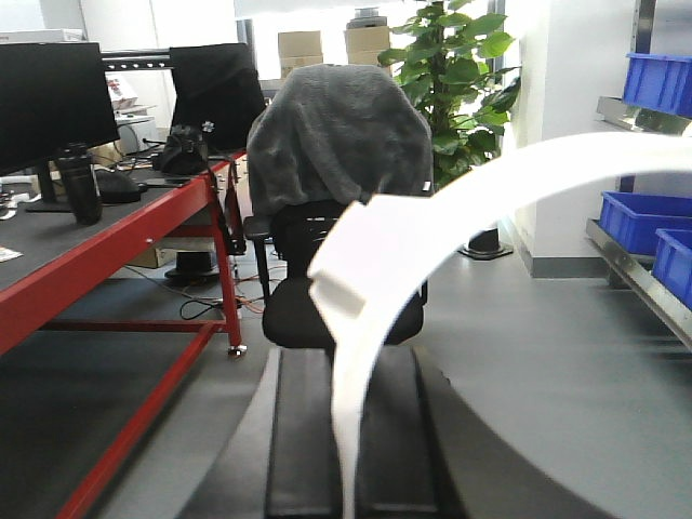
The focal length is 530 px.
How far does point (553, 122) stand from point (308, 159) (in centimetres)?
111.1

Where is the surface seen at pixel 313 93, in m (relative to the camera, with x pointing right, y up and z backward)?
(-0.111, 0.496, -1.798)

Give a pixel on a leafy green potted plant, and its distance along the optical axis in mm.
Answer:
(454,76), 2565 mm

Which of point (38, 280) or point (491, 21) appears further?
point (491, 21)

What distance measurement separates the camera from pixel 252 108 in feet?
6.960

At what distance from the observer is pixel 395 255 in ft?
0.291

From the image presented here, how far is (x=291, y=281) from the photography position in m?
1.851

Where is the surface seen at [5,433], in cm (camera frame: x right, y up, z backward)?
(-112.5, -63.5, -178.4)

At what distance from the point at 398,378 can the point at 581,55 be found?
239.9cm

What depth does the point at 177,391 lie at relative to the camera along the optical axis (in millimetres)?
1955

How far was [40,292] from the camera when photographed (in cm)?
111.5

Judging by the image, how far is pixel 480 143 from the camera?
2.634m

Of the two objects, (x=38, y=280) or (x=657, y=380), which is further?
(x=657, y=380)

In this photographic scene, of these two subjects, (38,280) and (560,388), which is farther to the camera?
(560,388)

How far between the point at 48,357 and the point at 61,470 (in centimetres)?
75.1

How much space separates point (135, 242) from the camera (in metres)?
1.447

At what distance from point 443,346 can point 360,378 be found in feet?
6.866

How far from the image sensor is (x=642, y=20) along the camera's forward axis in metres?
2.001
